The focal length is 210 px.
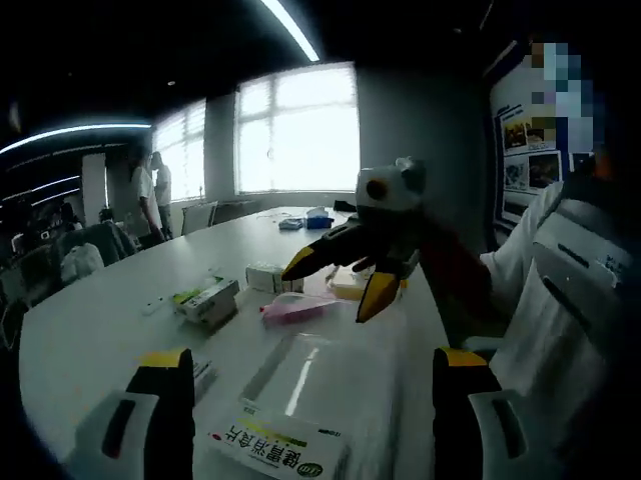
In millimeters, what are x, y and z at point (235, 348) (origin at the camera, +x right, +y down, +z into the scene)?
(-125, 143, 289)

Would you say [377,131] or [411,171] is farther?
[377,131]

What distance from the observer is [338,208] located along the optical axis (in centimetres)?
186.8

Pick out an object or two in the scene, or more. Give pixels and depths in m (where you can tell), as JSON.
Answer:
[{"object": "white sleeve", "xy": [516, 262]}, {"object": "white box", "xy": [265, 278], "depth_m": 0.450}, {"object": "clear plastic tray", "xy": [336, 365]}, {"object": "green box", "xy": [205, 297], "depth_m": 0.321}, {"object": "flat medicine box", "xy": [272, 449]}]

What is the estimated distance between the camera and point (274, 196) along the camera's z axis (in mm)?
2737

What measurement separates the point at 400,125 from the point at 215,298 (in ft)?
8.24

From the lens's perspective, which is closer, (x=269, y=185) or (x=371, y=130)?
(x=371, y=130)

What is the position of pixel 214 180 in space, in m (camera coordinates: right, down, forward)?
(-1.615, -1.192, 2.945)

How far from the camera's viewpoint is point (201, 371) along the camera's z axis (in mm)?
208

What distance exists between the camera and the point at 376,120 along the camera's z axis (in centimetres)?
202.5

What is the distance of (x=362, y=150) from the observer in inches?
86.85

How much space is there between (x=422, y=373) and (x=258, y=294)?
1.176ft

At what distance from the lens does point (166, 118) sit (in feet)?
9.60

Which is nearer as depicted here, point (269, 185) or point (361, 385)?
point (361, 385)

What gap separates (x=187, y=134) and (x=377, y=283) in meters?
4.25

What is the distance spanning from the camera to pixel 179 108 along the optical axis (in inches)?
108.31

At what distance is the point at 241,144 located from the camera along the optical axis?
8.799 feet

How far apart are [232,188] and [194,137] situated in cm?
140.3
